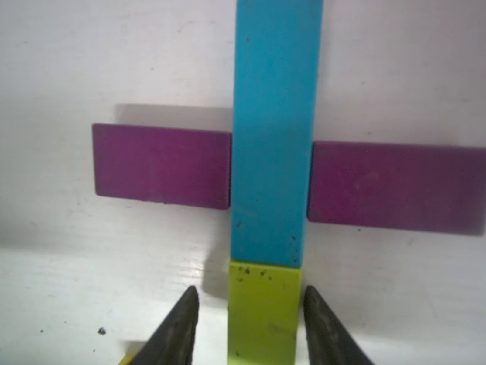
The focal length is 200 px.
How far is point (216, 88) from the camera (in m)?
0.081
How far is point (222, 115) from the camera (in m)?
0.083
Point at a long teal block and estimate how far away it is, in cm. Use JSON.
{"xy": [274, 126], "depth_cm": 6.8}
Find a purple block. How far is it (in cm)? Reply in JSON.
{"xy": [162, 166], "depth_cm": 7.6}
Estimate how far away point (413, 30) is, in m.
0.071
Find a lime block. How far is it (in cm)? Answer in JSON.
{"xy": [264, 312], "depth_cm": 7.9}
